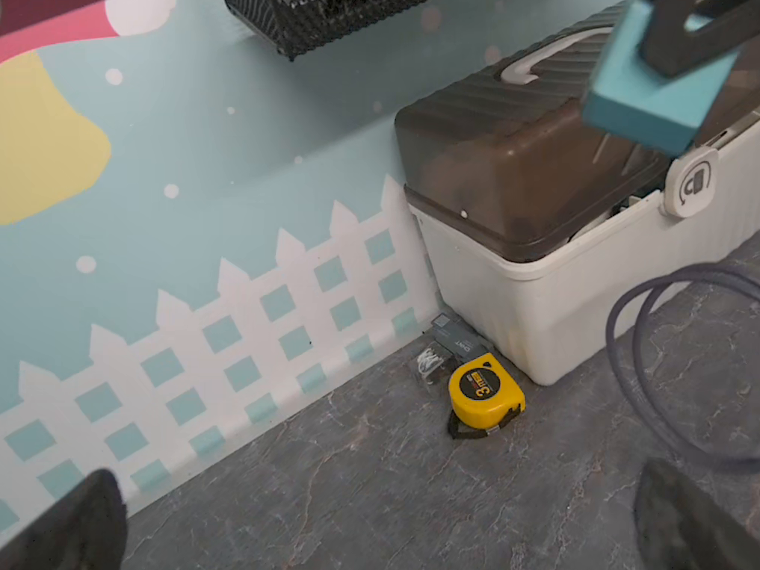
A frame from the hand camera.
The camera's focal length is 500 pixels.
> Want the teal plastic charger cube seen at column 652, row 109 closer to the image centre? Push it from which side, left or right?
Right
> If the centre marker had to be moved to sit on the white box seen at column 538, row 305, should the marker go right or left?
Right
